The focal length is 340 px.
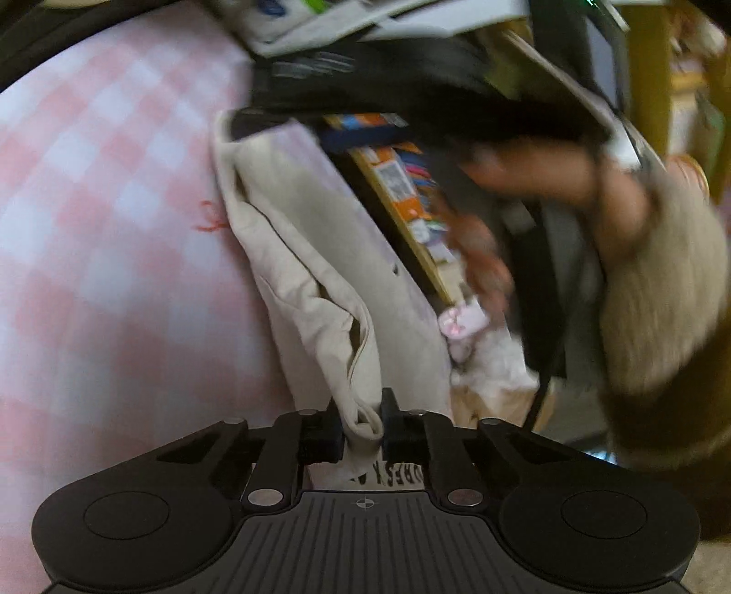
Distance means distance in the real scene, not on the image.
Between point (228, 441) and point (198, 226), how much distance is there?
0.15 metres

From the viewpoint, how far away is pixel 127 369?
0.372 ft

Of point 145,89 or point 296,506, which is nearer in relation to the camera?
point 296,506

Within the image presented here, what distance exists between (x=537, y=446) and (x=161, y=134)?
0.24 m

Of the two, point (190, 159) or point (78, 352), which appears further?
point (190, 159)

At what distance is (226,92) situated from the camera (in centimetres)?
23.9

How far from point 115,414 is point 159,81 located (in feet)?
0.70

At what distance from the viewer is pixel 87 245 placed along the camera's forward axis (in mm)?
107

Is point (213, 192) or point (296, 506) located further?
point (213, 192)

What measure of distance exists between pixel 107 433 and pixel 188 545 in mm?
87

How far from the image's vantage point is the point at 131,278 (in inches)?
5.01

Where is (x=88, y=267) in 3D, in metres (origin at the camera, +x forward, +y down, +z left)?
(0.106, -0.019, 0.116)

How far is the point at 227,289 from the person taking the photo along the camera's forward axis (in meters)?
0.19

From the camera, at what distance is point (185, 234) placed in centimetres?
16.6

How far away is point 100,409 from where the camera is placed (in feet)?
0.32

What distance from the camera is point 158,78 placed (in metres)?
0.16

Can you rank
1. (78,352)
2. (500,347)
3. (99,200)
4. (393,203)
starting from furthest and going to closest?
(500,347)
(393,203)
(99,200)
(78,352)

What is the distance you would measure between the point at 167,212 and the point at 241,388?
0.345 ft

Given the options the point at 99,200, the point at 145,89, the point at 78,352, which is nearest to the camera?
the point at 78,352

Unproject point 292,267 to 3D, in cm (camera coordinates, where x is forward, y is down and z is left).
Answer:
(18.0, -2.5, 4.0)

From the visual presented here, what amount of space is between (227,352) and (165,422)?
5.8 centimetres

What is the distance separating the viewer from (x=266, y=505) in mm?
57

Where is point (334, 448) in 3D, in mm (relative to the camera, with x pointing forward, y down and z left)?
(96, 40, 10)
